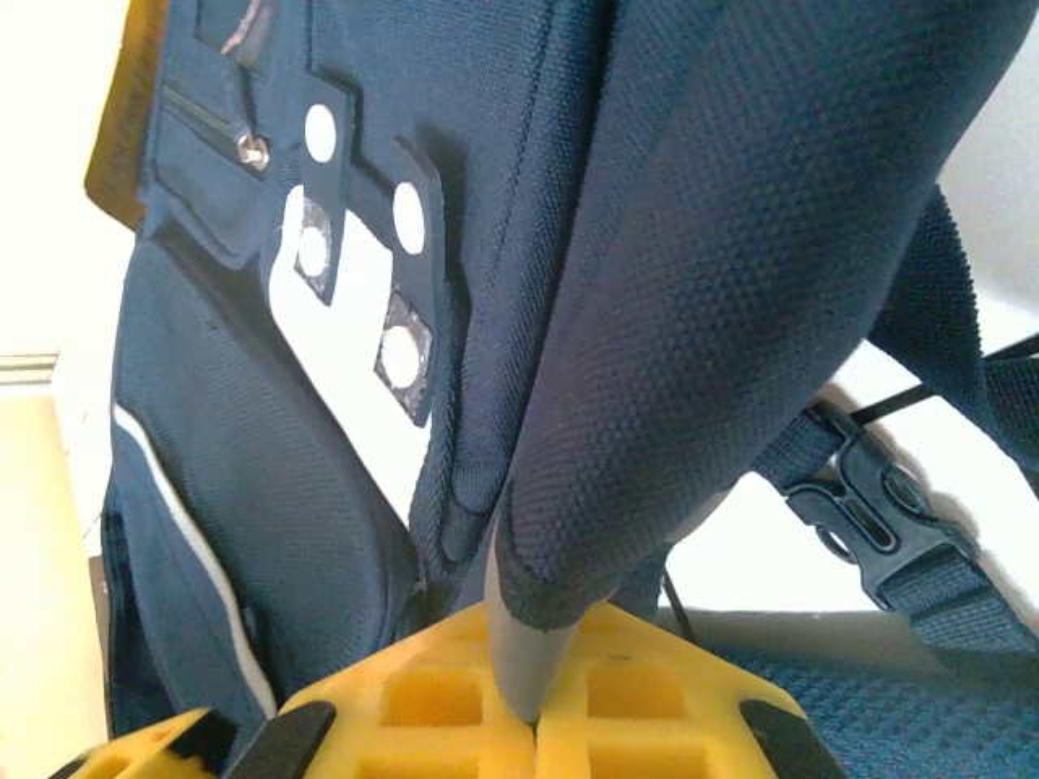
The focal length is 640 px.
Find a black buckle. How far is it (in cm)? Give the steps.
Pixel: (870, 515)
Opposite edges: (827, 547), (906, 472)
Span in pixels = √((906 - 827)² + (547 - 472)²) = 109 px
Actual span ≈ 2.7 cm
Distance = focal length × actual span / span in pixels = 640 × 2.7 / 109 = 15.9 cm
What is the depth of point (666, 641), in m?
0.074
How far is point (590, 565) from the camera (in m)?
0.059
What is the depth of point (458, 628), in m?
0.079
